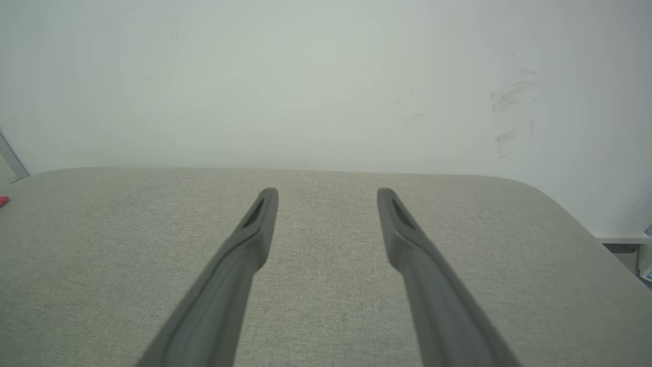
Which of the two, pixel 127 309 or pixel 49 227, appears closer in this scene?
pixel 127 309

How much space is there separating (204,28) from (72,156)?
24.10 inches

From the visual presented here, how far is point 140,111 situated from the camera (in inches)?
24.78

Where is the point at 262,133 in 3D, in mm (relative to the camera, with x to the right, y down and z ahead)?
(-158, -120, 625)

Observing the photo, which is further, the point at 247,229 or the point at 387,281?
the point at 387,281

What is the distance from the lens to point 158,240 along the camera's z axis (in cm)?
31.5

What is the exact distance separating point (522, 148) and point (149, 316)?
2.471 feet

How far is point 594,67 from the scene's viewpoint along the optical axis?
0.475 metres

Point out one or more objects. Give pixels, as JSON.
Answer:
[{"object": "red garment", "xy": [3, 201]}]

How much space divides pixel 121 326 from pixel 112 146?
0.673 meters

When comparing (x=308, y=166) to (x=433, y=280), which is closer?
(x=433, y=280)

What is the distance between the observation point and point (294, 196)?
397 mm

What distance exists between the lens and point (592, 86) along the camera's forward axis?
0.492 m

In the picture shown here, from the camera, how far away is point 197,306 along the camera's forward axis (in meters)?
0.061

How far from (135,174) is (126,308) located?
35.3cm

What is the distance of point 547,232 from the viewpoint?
326mm

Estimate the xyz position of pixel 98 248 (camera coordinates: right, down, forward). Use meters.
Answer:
(-0.288, 0.087, 0.305)

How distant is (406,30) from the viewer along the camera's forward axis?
48.7cm
